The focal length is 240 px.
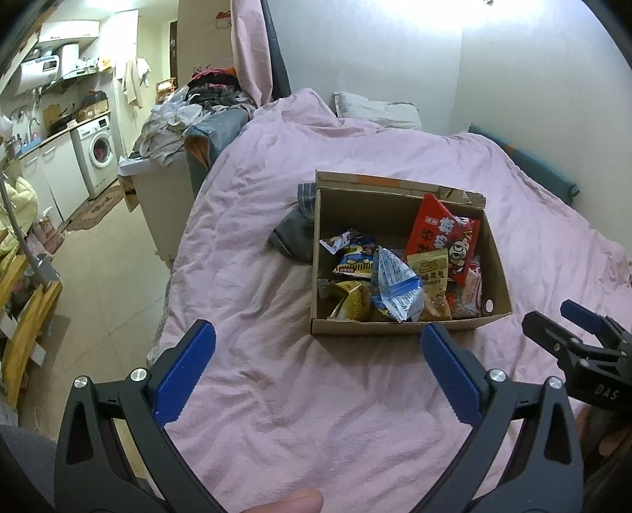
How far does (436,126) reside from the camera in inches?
61.12

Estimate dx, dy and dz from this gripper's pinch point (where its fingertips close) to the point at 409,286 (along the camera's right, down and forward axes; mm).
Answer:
(108, 4, 140)

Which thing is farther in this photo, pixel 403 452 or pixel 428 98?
pixel 428 98

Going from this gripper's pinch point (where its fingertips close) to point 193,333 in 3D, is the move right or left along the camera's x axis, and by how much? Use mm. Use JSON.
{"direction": "left", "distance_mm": 53}

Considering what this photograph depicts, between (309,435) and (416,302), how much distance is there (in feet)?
0.626

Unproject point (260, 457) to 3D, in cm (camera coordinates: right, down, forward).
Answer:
(-5.9, 21.3, 18.3)

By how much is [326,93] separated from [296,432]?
69.17 inches

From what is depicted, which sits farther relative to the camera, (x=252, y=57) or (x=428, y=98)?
(x=428, y=98)

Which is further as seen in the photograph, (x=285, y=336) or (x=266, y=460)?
(x=285, y=336)

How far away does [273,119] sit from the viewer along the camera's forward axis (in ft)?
2.345

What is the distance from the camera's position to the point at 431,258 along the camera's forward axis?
29.5cm

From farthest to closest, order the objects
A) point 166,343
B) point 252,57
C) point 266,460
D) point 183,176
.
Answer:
1. point 252,57
2. point 183,176
3. point 166,343
4. point 266,460

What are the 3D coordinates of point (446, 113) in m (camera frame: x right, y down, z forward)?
(1.013, -1.103, 1.483)

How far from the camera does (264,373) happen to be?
10.31 inches

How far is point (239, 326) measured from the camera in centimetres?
30.7

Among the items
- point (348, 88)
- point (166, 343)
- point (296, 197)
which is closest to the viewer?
point (166, 343)

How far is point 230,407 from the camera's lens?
0.226 metres

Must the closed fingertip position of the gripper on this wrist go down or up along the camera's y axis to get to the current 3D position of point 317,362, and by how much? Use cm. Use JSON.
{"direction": "down", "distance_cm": 9.9}

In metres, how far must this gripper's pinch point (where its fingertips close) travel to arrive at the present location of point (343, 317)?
0.162

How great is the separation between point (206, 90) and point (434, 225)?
947 mm

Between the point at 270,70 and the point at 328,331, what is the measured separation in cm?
115.8

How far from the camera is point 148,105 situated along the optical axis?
2.078 meters

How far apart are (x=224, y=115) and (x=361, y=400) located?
74.0cm

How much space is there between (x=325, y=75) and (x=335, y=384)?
172.5 centimetres

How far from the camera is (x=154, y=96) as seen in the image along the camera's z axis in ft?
7.080

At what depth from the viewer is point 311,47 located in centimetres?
118.5

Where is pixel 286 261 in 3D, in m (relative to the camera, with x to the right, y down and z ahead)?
(-0.052, 0.012, 0.414)
